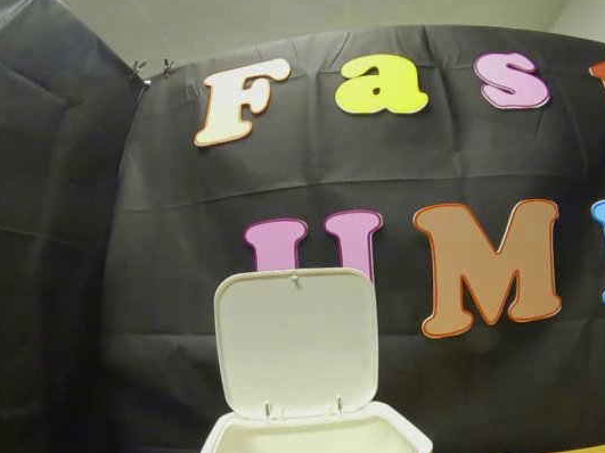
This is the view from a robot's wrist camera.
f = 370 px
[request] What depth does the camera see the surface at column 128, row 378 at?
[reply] approx. 76.0 cm
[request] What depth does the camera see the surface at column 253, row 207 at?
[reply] approx. 84.8 cm
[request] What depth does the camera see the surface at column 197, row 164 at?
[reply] approx. 92.2 cm
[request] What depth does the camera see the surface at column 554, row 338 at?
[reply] approx. 59.4 cm
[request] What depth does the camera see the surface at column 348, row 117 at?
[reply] approx. 83.9 cm
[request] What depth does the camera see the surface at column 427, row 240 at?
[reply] approx. 70.6 cm
